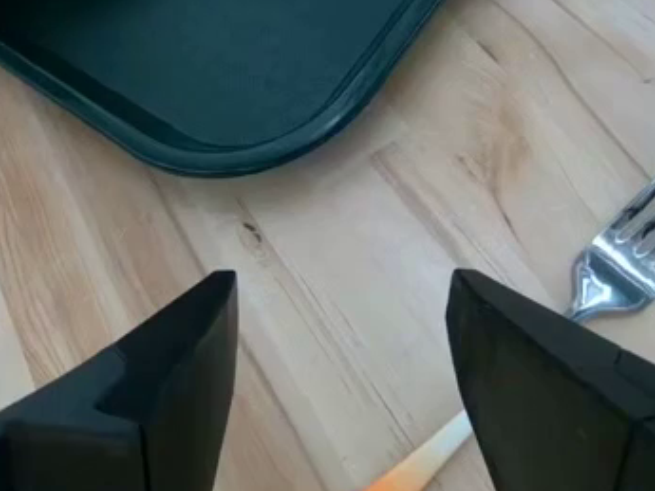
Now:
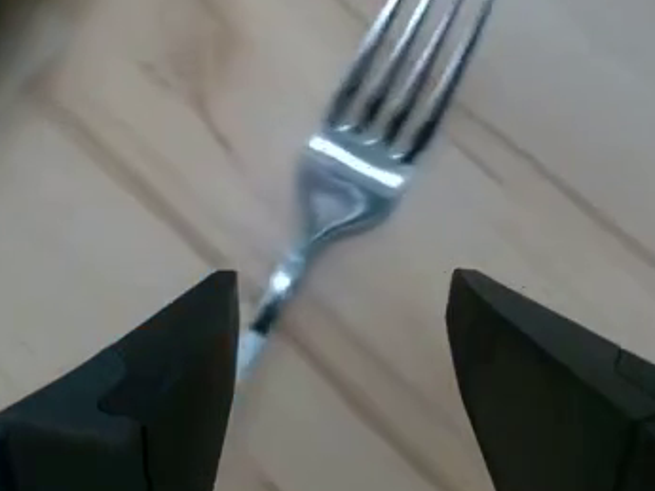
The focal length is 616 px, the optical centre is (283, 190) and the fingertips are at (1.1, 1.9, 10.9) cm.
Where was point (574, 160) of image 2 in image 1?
out of view
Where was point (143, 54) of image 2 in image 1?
[457, 149]
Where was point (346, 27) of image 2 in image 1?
[615, 157]
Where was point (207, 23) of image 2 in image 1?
[506, 135]
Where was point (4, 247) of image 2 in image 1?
[346, 259]
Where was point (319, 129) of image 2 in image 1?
[600, 234]
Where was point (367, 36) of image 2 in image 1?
[653, 179]
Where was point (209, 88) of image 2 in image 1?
[503, 181]
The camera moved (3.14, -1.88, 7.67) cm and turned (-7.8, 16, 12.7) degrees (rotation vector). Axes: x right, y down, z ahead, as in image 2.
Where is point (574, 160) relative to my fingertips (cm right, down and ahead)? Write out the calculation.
Same point in image 1: out of view, so can't triangulate
Depth ≈ 15.5 cm
Right of the camera = (x − centre x) × depth / focal length = (574 − 283) × 15.5 / 616 = 7.3 cm
Down from the camera = (y − centre y) × depth / focal length = (160 − 190) × 15.5 / 616 = -0.8 cm
Offset = (right, down, depth) − fingertips = (7.3, -0.8, 15.5) − (1.1, 1.9, 10.9) = (6.2, -2.7, 4.6) cm
Between the fingers? no
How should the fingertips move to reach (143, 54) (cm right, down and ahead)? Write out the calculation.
Same point in image 1: (457, 149)
Lens distortion: small
With the camera's turn undone = (457, 149) rotated by (7.8, -16, -12.7) degrees = (261, 48)
Shift in x = 261 − 143 = 118 px
Pixels from centre = 261 − 283 = -22 px
Depth = (focal length × move right − pixels from centre × move ahead) / shift = (616 × 3.14 − (-22) × 7.67) / 118 = (1934.24 − (-168.74)) / 118 = 2102.98 / 118 = 17.8 cm
Right of the camera = (x − centre x) × depth / focal length = (143 − 283) × 17.8 / 616 = -4.0 cm
Down from the camera = (y − centre y) × depth / focal length = (54 − 190) × 17.8 / 616 = -3.9 cm
Offset = (right, down, depth) − fingertips = (-4.0, -3.9, 17.8) − (1.1, 1.9, 10.9) = (-5.1, -5.8, 6.9) cm
Between the fingers? no
